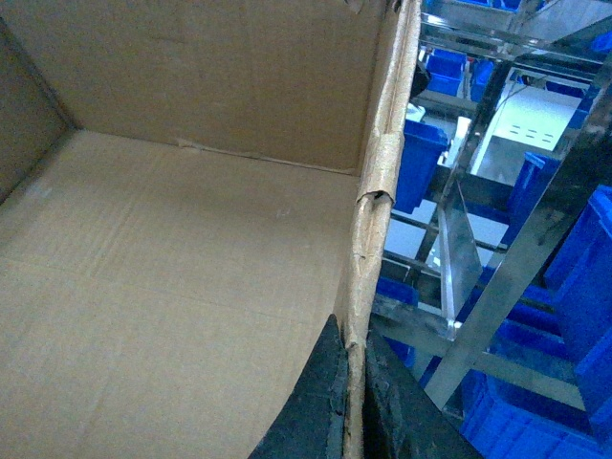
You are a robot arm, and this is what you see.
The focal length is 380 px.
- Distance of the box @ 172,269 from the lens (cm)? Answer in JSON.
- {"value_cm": 29.3}
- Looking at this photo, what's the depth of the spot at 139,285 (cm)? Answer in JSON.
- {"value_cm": 28.5}
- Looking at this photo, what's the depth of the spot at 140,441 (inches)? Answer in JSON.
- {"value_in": 9.0}
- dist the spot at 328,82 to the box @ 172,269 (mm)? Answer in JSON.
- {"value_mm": 180}
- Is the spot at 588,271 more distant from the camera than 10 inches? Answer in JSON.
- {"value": true}
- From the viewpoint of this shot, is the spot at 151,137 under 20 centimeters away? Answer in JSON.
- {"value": false}
